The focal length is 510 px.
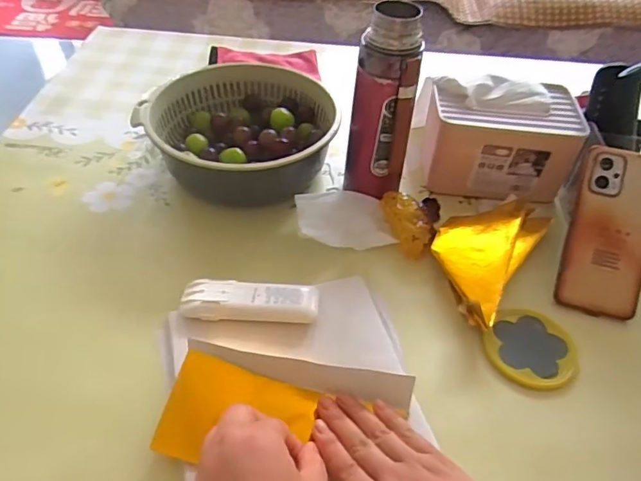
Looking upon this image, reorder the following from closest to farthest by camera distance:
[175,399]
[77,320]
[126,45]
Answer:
[175,399], [77,320], [126,45]

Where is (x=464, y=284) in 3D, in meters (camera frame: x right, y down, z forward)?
(0.141, 0.043, 0.503)

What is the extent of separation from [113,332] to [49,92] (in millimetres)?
447

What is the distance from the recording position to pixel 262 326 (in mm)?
470

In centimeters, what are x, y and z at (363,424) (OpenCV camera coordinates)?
(3.3, 14.1, 39.3)

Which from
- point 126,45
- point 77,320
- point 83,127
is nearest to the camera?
point 77,320

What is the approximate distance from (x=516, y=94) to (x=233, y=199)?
356mm

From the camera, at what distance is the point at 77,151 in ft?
2.190

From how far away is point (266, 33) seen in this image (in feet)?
4.287

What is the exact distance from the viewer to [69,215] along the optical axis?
57.7 cm

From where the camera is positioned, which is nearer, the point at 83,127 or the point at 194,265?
the point at 194,265

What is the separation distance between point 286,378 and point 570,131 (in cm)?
41.2

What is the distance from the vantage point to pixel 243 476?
31.1 centimetres

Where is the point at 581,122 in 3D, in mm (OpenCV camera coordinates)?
(294, -132, 577)

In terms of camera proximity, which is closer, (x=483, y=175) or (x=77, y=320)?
(x=77, y=320)

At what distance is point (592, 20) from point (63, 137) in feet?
4.054

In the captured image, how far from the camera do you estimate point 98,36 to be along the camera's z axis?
0.902 m

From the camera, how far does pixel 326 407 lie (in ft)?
1.324

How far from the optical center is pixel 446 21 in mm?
1286

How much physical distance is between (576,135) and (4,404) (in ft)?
2.057

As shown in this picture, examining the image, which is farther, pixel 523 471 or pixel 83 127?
pixel 83 127

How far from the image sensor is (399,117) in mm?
530

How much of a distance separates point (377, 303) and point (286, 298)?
91mm
